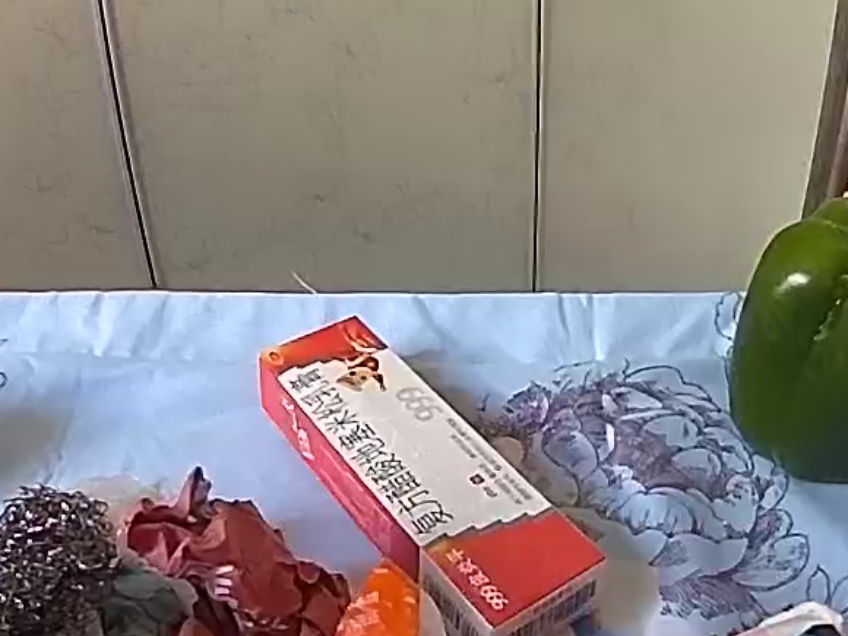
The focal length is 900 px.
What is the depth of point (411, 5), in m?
0.761
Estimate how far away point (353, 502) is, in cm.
27.8
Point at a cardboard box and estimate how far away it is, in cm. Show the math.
Location: (418, 478)
Edges: (366, 534), (477, 435)
Size in the image = sqrt((477 - 366)^2 + (534 - 435)^2) = 149 px
Real size ≈ 4.6 cm
Distance from the camera = focal length * real size / size in the image = 900 * 4.6 / 149 = 27.8 cm
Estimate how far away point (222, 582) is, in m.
0.197
